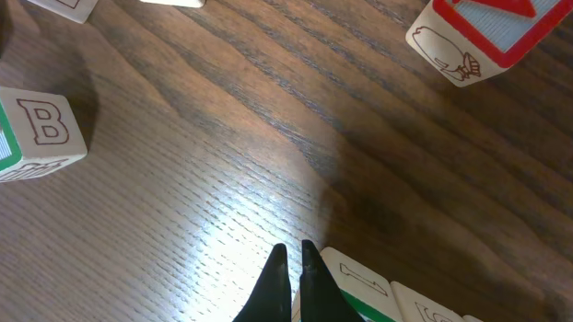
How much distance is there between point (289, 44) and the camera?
0.391 ft

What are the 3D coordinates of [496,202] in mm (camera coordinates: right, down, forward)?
(80, 16, 112)

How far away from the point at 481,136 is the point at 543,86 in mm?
27

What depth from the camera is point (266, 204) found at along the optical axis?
0.413ft

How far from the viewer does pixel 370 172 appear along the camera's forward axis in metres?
0.118

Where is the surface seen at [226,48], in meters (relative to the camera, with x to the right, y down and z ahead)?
(-0.025, -0.047, 0.123)

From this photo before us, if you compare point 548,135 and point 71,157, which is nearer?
point 548,135

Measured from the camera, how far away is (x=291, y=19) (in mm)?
118

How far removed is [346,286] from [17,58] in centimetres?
17.6

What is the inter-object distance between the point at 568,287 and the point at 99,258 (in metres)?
0.196

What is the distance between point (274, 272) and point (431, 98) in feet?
0.284

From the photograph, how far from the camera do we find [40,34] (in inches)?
5.34

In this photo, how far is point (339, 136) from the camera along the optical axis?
0.391 feet

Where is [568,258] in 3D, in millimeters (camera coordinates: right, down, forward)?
(104, 36, 110)

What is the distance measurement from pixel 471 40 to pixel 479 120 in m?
0.040

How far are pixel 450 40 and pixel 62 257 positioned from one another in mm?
187

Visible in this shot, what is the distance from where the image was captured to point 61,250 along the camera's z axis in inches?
5.65

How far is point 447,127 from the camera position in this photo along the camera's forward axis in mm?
113

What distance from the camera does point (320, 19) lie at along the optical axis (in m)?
0.117

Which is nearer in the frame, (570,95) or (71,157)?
(570,95)
